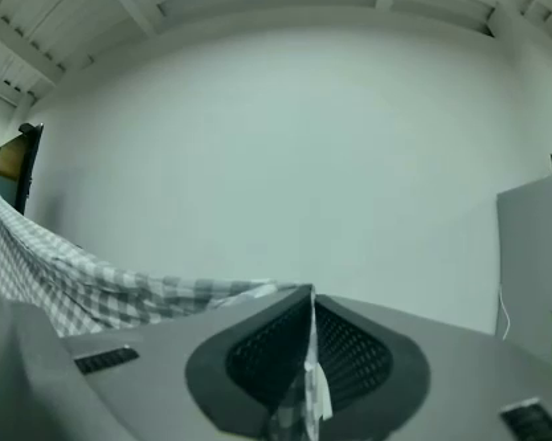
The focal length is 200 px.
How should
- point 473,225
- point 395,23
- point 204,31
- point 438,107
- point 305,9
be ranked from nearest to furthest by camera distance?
1. point 473,225
2. point 438,107
3. point 395,23
4. point 305,9
5. point 204,31

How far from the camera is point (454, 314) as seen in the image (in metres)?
0.53

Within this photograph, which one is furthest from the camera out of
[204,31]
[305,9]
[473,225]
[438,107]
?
[204,31]

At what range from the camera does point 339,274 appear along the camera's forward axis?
652 mm

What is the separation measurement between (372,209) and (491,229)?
1.735ft

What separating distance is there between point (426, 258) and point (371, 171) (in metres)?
0.38

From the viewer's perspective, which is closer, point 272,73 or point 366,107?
point 366,107

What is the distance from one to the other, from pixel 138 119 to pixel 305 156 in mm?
996

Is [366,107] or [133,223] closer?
[366,107]

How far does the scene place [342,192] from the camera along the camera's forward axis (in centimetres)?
67.6

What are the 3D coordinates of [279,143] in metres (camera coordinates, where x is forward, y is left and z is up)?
(0.751, -0.010, 0.303)

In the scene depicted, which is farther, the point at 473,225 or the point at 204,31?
the point at 204,31

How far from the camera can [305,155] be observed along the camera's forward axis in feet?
2.37

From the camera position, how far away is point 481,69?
54.1 centimetres

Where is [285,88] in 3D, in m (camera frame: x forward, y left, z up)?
(0.776, -0.024, 0.591)

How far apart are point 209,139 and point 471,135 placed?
1177 mm

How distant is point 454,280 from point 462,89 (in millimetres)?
909

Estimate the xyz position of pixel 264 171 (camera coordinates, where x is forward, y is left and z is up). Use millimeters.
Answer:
(753, 49, 187)

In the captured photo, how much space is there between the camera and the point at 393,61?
670 mm

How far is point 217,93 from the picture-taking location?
0.85 metres

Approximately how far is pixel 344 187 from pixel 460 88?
82.3 centimetres

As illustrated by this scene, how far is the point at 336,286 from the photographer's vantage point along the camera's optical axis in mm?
651

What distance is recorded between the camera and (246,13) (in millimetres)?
911
